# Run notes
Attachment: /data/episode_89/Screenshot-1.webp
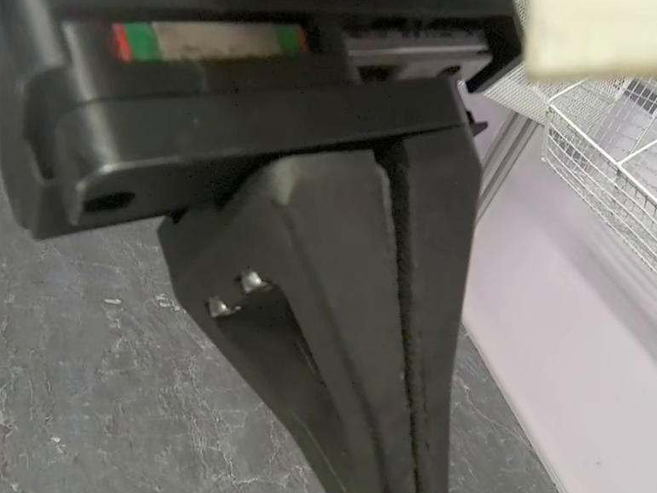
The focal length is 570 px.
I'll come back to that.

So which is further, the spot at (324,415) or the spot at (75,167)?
the spot at (324,415)
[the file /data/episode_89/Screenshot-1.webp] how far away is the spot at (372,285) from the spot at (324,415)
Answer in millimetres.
roughly 30mm
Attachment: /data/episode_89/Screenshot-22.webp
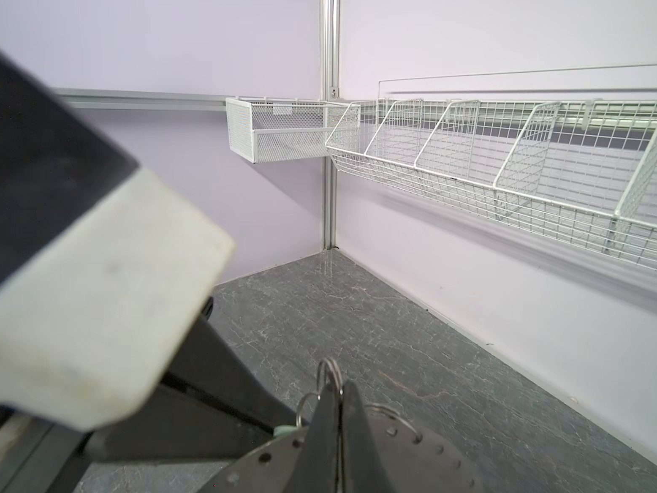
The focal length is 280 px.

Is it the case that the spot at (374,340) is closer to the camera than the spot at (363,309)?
yes
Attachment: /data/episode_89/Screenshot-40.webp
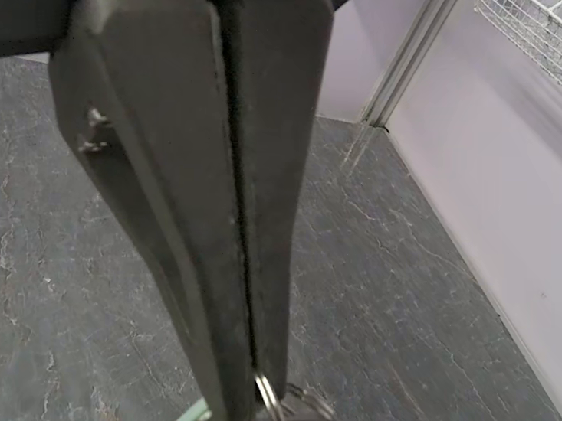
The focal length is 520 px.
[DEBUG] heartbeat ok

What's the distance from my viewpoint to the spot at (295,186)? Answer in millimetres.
roughly 92mm
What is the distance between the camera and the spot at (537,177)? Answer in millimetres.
roughly 647mm
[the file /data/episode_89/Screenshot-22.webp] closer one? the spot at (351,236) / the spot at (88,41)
the spot at (88,41)
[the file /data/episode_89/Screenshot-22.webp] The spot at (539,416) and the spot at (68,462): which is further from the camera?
the spot at (539,416)
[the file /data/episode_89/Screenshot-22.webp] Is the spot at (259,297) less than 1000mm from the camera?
yes
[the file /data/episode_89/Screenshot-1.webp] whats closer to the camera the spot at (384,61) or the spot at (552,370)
the spot at (384,61)
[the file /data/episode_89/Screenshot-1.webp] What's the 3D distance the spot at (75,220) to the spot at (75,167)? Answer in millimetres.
roughly 10mm
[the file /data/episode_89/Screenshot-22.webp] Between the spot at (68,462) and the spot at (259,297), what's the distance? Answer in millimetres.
roughly 597mm
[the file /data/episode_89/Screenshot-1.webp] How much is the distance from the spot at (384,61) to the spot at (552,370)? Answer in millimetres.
roughly 663mm
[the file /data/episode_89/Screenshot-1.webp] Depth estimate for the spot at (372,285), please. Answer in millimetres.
roughly 94mm
